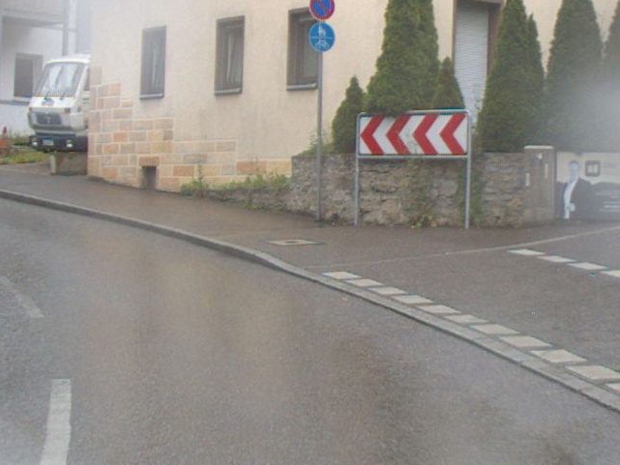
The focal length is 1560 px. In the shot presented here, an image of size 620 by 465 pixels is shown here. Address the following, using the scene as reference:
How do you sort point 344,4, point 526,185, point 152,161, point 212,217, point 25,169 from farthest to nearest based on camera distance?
1. point 25,169
2. point 152,161
3. point 344,4
4. point 212,217
5. point 526,185

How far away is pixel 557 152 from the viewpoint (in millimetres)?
20312

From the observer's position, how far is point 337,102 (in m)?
24.5

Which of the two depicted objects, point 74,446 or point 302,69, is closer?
point 74,446

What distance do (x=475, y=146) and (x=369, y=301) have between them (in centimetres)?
703

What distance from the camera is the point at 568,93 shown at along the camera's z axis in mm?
20356

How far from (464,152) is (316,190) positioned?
3.31 metres

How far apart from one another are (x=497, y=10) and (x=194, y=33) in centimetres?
608

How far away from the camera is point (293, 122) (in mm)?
25434

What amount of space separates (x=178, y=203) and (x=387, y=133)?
5.00 metres

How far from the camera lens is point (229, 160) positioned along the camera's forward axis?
27.0m

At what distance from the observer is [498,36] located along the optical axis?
80.3 feet

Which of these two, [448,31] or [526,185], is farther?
[448,31]

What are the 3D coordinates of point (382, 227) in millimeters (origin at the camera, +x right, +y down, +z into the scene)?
(971, -60, 20998)

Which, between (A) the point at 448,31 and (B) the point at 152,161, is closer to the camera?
(A) the point at 448,31

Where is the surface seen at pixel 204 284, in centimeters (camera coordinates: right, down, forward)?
(-182, 85, 2766)

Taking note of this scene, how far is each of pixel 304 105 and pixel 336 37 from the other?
8.79 feet

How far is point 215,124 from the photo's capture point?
27473mm

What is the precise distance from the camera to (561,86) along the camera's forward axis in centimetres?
2037

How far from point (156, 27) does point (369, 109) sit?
26.7ft

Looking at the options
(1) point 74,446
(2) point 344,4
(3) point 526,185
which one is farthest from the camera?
(2) point 344,4

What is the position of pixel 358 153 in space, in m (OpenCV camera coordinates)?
(0.69, -1.08, 22.19)

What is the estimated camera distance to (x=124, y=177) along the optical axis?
30.1 metres
